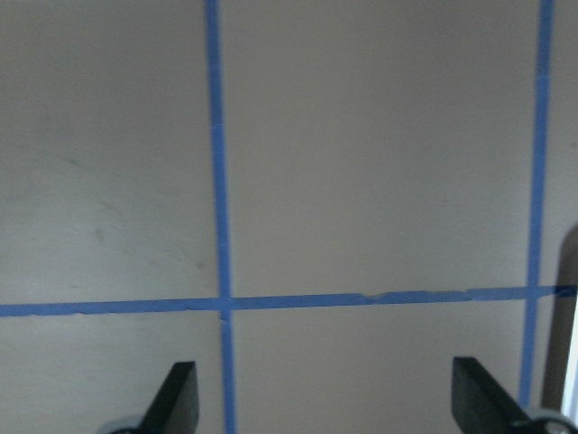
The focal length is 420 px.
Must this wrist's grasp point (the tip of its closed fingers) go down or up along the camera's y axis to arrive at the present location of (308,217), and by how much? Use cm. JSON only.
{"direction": "up", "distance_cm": 5.7}

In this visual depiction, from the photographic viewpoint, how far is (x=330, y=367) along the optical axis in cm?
33.8

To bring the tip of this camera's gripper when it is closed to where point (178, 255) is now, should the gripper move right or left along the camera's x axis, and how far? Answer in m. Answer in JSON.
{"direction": "left", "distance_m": 0.098}

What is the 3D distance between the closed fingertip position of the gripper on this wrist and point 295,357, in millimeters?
185

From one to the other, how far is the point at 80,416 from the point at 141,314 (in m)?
0.105

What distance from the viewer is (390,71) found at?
0.990 feet

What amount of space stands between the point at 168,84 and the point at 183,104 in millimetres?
17

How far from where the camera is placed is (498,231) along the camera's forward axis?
0.321 m

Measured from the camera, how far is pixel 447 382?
0.341 metres

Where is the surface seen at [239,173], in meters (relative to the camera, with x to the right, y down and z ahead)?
(-0.038, -0.033, 0.314)

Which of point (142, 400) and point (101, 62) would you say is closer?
point (101, 62)

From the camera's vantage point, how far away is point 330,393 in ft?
1.122

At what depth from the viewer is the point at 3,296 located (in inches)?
12.98

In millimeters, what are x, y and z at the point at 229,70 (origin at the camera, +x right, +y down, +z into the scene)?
(-44, -106, 302)

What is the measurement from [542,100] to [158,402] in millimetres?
320

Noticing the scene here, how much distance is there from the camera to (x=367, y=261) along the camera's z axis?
0.324 m

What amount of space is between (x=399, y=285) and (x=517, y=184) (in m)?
0.115

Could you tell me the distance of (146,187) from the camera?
316 millimetres

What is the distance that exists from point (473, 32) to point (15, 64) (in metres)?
0.329

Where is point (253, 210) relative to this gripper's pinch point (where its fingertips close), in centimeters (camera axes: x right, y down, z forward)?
(-4.0, -6.3, 15.8)

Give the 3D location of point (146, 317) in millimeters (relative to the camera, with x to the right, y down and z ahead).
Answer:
(-114, 80, 332)

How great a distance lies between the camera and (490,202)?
31.7 centimetres

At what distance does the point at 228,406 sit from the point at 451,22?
33.9cm

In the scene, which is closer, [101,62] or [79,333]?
[101,62]

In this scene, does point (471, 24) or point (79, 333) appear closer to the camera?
point (471, 24)
